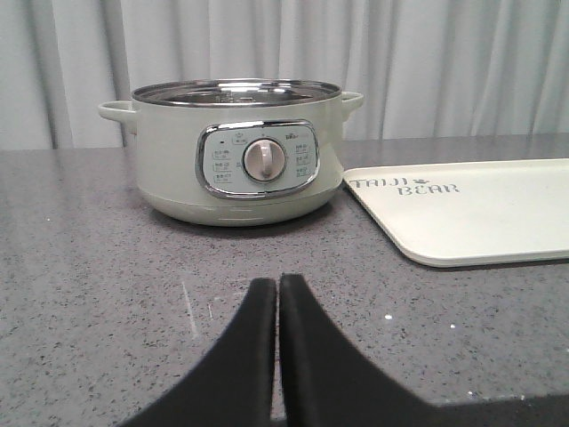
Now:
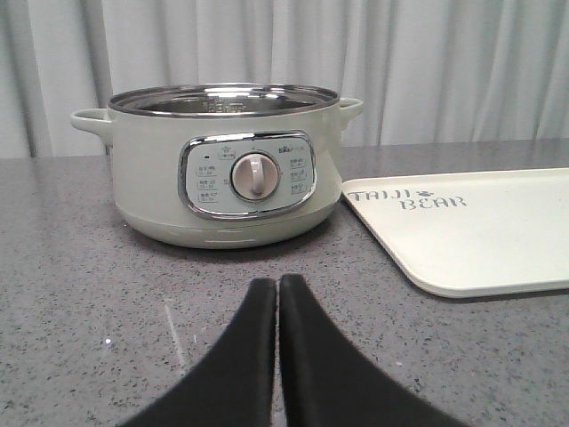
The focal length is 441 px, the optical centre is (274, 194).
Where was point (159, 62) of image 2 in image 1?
[174, 60]
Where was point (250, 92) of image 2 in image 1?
[259, 87]
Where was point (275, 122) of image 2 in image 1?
[282, 111]
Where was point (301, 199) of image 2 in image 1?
[306, 181]
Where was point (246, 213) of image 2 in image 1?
[256, 193]
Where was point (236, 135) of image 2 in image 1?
[247, 123]
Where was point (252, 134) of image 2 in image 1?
[261, 122]
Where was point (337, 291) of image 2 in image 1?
[337, 261]
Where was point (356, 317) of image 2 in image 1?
[352, 281]
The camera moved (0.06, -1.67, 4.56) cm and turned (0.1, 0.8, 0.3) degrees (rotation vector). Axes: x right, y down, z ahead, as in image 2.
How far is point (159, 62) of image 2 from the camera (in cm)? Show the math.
Match in image 1: (174, 60)
Lens distortion: small
Without the rotation = (174, 60) rotated by (-0.1, -0.8, -0.3) degrees = (167, 61)
Parallax in x = 167 - 159 = 8 px, too small to triangulate
Depth ≈ 74.8 cm
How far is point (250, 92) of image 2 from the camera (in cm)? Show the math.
Match in image 1: (259, 87)
Lens distortion: small
Without the rotation = (259, 87) rotated by (-0.1, -0.8, -0.3) degrees = (252, 88)
Parallax in y = 88 - 92 = -4 px, too small to triangulate
Depth ≈ 56.8 cm
